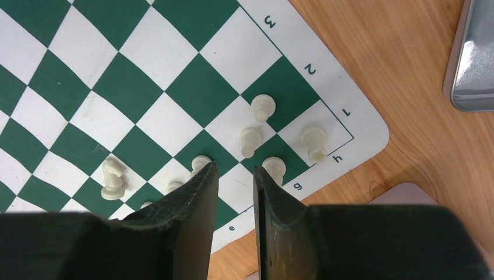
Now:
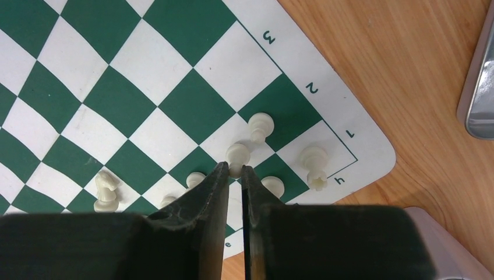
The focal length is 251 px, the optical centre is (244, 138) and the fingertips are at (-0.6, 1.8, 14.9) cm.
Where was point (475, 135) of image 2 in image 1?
[460, 108]
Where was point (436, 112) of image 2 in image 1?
[424, 90]
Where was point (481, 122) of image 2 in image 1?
[465, 97]
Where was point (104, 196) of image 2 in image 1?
[112, 182]
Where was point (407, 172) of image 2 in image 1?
[400, 149]
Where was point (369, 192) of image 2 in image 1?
[365, 169]
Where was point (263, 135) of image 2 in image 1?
[266, 114]
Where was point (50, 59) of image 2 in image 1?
[61, 48]
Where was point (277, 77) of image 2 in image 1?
[277, 59]
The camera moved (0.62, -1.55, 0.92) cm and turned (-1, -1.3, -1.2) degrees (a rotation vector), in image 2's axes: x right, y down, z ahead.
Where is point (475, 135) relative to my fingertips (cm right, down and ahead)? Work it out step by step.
In image 1: (460, 108)
Lens distortion: small
Corrected for the turn = (460, 108) rotated by (1, 1.3, 1.2) degrees = (471, 108)
Shift in y = 108 - 135 = -27 px
Pixels from centre = 108 - 138 = -30 px
Depth = (focal length * move down - pixels from centre * move ahead) / shift = (251 * (-1.55) - (-30) * 0.92) / (-27) = (-389.05 - (-27.6)) / (-27) = -361.45 / (-27) = 13.4 cm
Right of the camera: about 12.5 cm
Down from the camera: about -0.2 cm
From the fingertips = (right, down, depth) - fingertips = (12.5, -0.2, 13.4) - (-0.6, 1.8, 14.9) = (13.1, -2.0, -1.5) cm
If I closed now, would that point be between the fingertips? no
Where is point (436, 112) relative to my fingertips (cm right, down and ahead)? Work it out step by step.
In image 1: (424, 90)
Lens distortion: small
Corrected for the turn = (424, 90) rotated by (1, 1.3, 1.2) degrees = (434, 89)
Shift in y = 89 - 112 = -23 px
Pixels from centre = 89 - 138 = -49 px
Depth = (focal length * move down - pixels from centre * move ahead) / shift = (251 * (-1.55) - (-49) * 0.92) / (-23) = (-389.05 - (-45.08)) / (-23) = -343.97 / (-23) = 15.0 cm
Right of the camera = (x - centre x) * depth / focal length = (436 - 244) * 15.0 / 251 = 11.5 cm
Down from the camera = (y - centre y) * depth / focal length = (112 - 138) * 15.0 / 251 = -1.6 cm
From the fingertips = (right, down, depth) - fingertips = (11.5, -1.6, 15.0) - (-0.6, 1.8, 14.9) = (12.1, -3.4, 0.1) cm
If I closed now, would that point be between the fingertips? no
